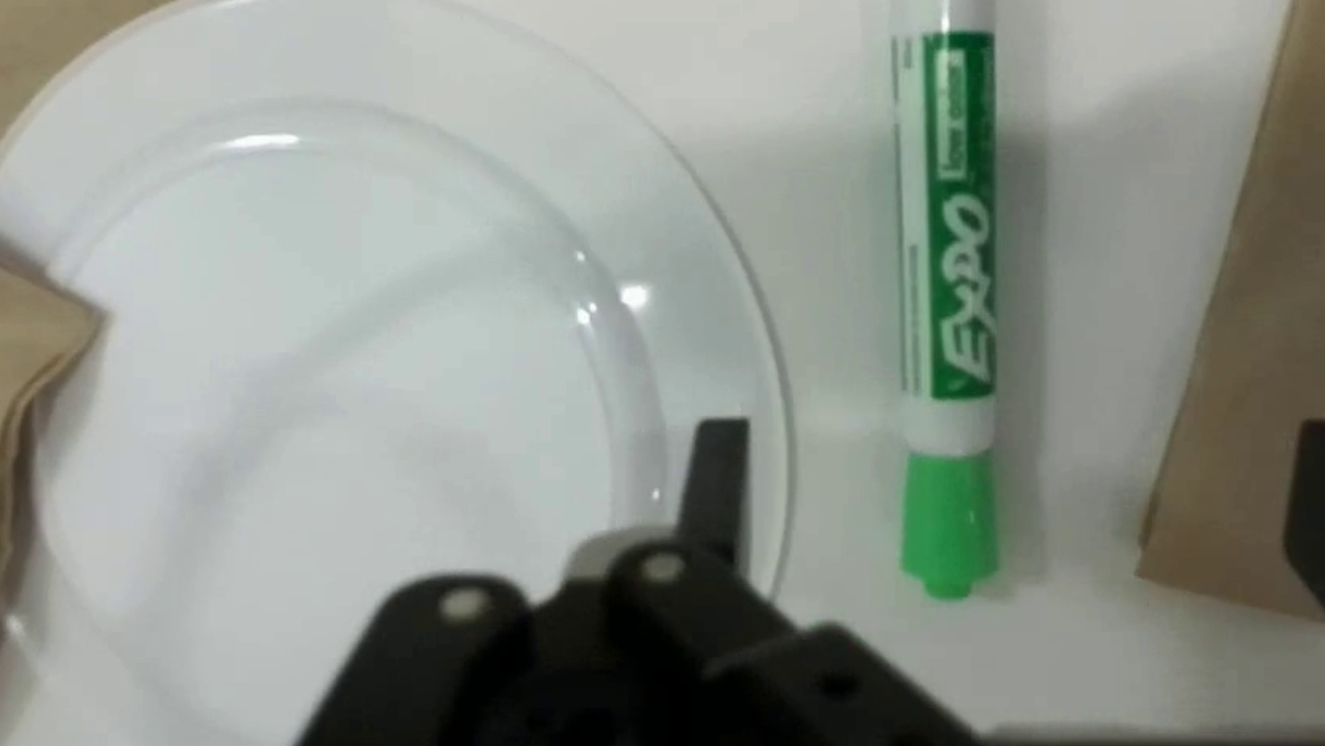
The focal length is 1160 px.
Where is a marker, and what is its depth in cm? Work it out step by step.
Position in the image: (946, 245)
Edge pixels: (900, 262), (995, 261)
Size in the image = √((995 − 900)² + (262 − 261)²) = 95 px
Physical size ≈ 1.7 cm
Depth = focal length × physical size / size in the image = 1160 × 1.7 / 95 = 20.8 cm
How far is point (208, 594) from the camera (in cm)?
24.6
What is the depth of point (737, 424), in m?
0.155
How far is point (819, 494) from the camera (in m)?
0.227
